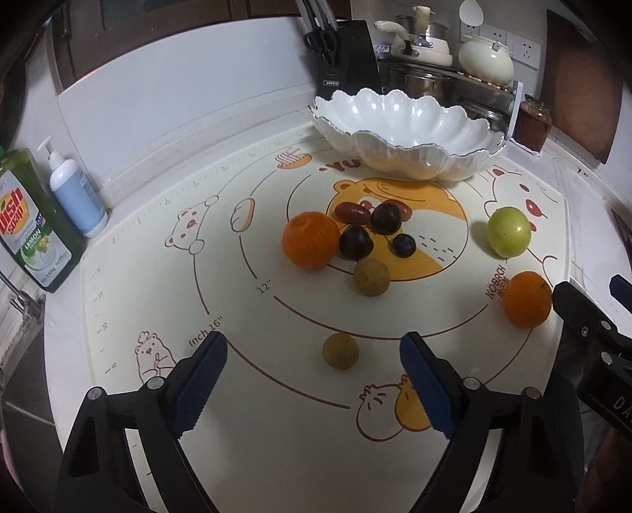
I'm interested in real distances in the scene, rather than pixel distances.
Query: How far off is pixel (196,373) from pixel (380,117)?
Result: 17.8 in.
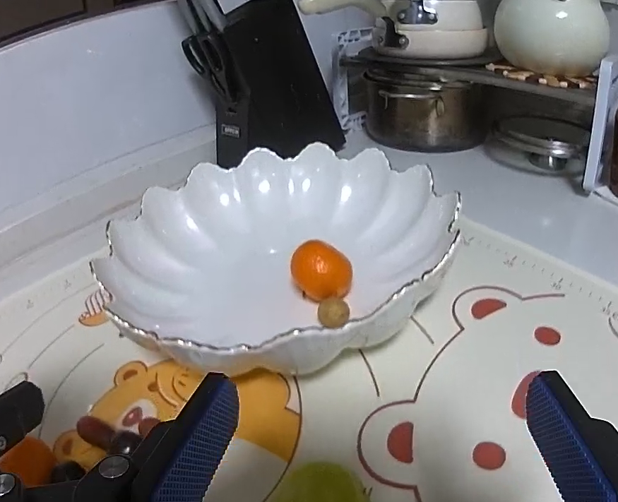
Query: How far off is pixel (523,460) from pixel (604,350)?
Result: 4.5 in.
